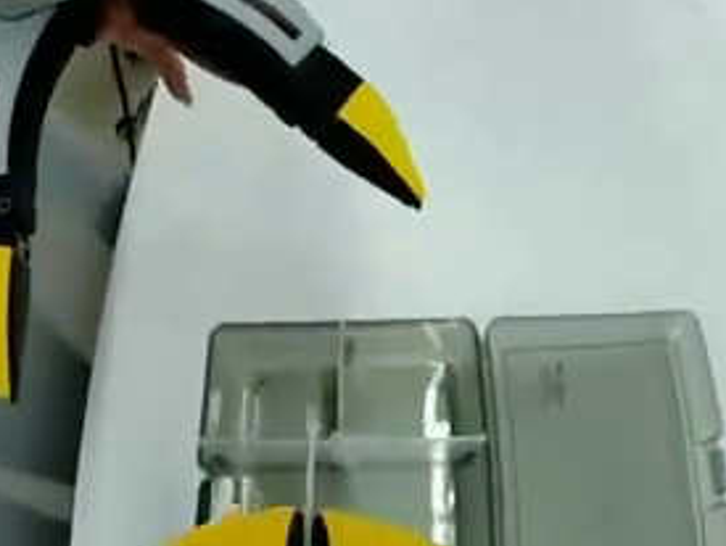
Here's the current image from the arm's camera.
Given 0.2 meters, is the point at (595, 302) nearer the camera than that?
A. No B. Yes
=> A.
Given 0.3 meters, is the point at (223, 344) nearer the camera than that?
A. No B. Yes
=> B.
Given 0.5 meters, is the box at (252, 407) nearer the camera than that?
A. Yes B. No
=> A.
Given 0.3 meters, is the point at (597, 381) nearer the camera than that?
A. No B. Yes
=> B.
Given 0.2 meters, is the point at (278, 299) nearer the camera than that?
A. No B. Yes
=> A.
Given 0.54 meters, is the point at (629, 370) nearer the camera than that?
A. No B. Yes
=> B.
